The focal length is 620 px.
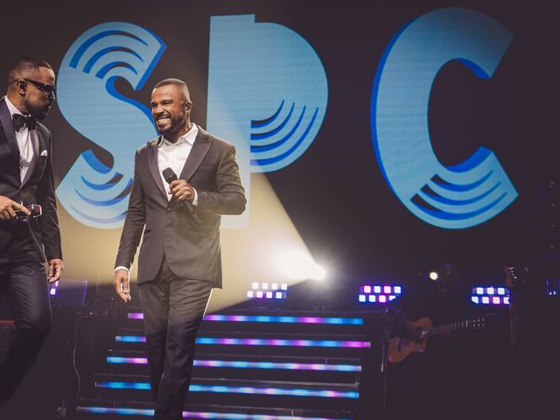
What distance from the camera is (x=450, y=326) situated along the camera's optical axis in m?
5.79

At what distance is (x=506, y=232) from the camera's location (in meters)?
7.12

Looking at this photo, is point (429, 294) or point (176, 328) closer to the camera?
point (176, 328)

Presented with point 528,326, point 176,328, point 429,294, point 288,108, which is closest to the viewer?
point 176,328

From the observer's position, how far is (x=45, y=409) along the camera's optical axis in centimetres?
523

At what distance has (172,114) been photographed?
124 inches

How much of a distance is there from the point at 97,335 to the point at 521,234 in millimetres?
4692

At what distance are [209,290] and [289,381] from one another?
2638mm

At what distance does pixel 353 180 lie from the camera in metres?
7.42

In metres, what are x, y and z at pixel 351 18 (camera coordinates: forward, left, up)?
(7.47, -0.85, 2.29)

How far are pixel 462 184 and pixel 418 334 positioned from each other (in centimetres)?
205

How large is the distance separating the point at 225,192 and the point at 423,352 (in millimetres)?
3479

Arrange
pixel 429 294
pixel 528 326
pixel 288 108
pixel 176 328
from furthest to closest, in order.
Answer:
1. pixel 288 108
2. pixel 429 294
3. pixel 528 326
4. pixel 176 328

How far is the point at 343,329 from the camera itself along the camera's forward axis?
6.03 meters

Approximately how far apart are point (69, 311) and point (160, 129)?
3220 millimetres

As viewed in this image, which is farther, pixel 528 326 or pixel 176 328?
pixel 528 326

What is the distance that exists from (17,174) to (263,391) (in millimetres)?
3137

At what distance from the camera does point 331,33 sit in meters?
7.47

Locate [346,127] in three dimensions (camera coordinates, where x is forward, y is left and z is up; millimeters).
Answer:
(7407, -783, 981)

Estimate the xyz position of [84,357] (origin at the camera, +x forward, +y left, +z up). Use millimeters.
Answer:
(5658, 1795, -1353)

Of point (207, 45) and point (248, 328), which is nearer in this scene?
point (248, 328)

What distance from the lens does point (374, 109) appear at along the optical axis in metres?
7.31

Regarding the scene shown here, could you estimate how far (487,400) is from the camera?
5539 millimetres
